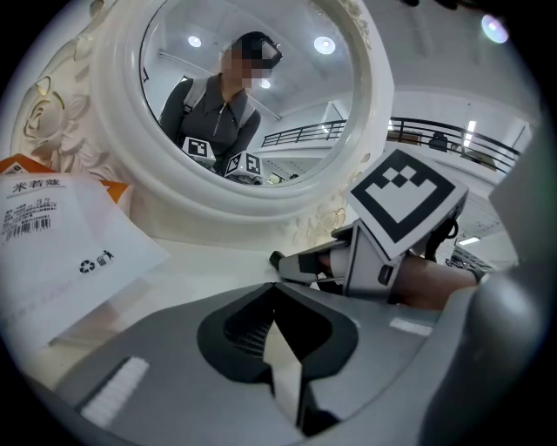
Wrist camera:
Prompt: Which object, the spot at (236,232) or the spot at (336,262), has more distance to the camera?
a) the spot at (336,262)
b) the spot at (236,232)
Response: b

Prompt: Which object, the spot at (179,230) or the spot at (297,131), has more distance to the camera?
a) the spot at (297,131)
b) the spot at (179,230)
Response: a

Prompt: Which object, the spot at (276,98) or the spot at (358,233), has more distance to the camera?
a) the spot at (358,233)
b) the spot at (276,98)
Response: b

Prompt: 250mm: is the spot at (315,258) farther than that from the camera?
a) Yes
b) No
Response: b

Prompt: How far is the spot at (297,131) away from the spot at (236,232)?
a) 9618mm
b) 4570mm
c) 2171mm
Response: b

